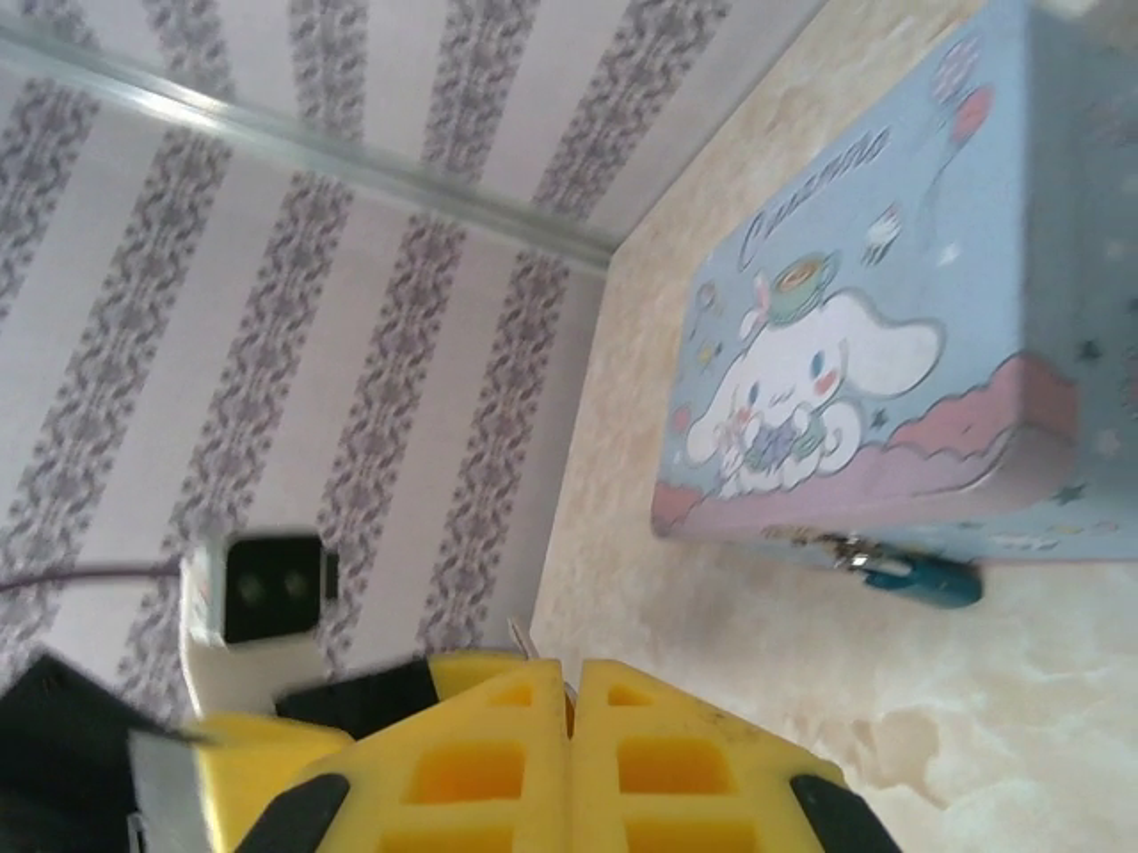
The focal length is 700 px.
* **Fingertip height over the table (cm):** 15.4
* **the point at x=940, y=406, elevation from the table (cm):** 7.5
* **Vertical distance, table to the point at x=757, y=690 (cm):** 0.0
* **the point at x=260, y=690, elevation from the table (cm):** 20.6
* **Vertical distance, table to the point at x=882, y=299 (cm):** 7.5
